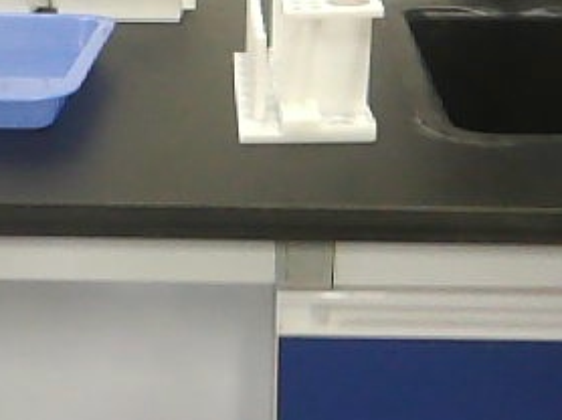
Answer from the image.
the spot at (211,11) farther than the spot at (39,176) by - 44 centimeters
the spot at (207,354) farther than the spot at (296,37) by - 38 centimeters
the spot at (199,328) farther than the spot at (302,27) by - 37 centimeters
estimated 3D distance, the spot at (211,11) to the spot at (199,328) - 35 centimeters
depth to the spot at (221,330) - 109 centimeters
